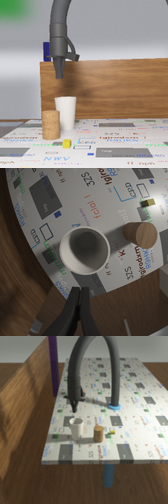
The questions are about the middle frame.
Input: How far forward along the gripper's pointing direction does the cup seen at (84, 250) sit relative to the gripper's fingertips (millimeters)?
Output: approx. 165 mm
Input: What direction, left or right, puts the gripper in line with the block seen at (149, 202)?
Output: right
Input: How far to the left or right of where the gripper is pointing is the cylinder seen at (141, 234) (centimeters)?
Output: 10.2 cm right
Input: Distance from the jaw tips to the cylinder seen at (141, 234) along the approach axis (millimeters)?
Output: approx. 97 mm
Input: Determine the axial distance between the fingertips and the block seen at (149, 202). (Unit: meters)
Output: approx. 0.161 m
